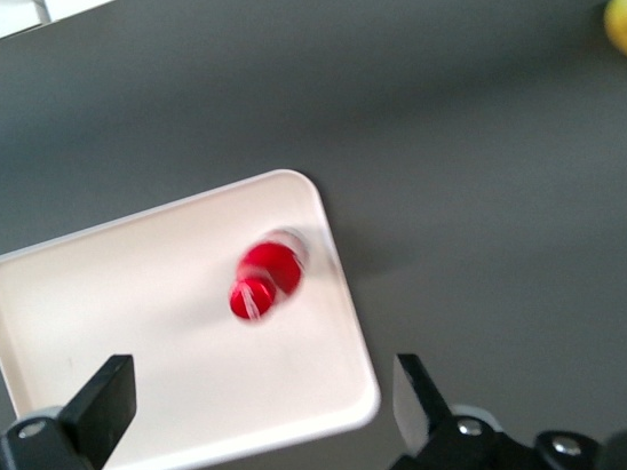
**By how much should the gripper move forward to bring its tips level with the tray at (112, 302)? Give it in m.**
Still 0.287 metres.

**Give the lateral move that would center the gripper on the tray at (112, 302). Give it in m.**
Close to 0.171 metres to the left.

